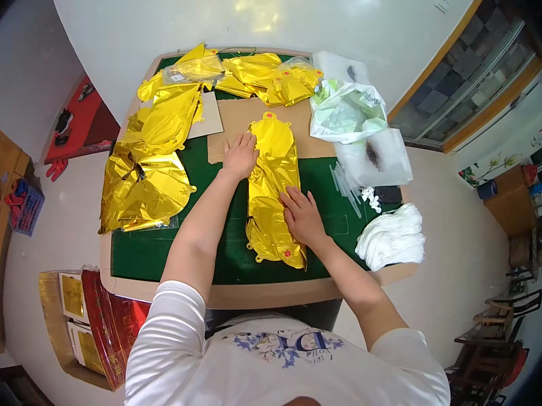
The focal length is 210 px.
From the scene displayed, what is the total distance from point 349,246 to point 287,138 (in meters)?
0.342

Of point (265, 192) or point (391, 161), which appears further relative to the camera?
point (391, 161)

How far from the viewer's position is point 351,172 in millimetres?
572

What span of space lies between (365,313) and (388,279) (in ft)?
4.473

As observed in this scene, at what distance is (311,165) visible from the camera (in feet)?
1.864

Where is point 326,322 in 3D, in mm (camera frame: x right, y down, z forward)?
(173, 368, 552)

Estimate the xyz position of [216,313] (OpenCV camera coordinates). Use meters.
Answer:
(-0.155, 0.323, 0.528)

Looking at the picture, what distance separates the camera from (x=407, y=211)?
0.543m

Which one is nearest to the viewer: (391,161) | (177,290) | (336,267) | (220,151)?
(177,290)

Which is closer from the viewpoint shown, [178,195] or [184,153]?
[178,195]

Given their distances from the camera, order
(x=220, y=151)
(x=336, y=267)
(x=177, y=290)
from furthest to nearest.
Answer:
(x=220, y=151) > (x=336, y=267) > (x=177, y=290)

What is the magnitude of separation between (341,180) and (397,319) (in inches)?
15.55

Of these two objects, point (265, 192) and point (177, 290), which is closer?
point (177, 290)

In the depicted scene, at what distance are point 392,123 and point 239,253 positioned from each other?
79.07 inches

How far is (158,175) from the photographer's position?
18.53 inches

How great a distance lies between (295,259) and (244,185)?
0.724 feet

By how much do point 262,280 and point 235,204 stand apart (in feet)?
0.633

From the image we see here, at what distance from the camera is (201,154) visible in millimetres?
531

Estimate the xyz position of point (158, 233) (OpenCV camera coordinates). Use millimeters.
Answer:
(-270, 75, 445)

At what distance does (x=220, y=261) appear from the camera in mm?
468

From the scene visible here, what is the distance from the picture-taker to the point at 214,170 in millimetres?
520

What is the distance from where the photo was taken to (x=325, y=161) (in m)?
0.576

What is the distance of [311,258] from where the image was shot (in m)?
0.487
